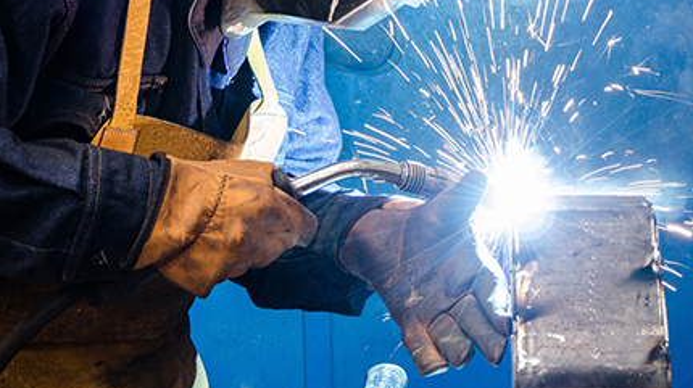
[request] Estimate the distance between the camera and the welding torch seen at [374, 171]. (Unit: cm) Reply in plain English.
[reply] In this image, the depth of the welding torch seen at [374, 171] is roughly 110.8 cm.
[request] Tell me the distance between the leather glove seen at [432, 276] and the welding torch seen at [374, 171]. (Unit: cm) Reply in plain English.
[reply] Going straight from the leather glove seen at [432, 276] to the welding torch seen at [374, 171] covers 11.0 cm.
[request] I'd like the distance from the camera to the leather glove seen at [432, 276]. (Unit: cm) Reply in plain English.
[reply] The leather glove seen at [432, 276] lies at roughly 106.8 cm from the camera.
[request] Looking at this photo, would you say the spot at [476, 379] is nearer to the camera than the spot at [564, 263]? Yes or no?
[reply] no
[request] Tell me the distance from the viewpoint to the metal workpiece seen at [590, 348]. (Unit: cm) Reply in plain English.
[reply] The range from the camera to the metal workpiece seen at [590, 348] is 89.6 cm.
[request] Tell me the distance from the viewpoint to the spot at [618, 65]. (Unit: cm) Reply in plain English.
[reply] The distance between the lens and the spot at [618, 65] is 150.9 cm.
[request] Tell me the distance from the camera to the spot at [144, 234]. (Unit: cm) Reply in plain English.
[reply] Seen from the camera, the spot at [144, 234] lies at a depth of 99.3 cm.
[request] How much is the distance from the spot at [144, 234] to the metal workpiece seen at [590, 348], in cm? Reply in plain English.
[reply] As the crow flies, the spot at [144, 234] to the metal workpiece seen at [590, 348] is 36.7 cm.
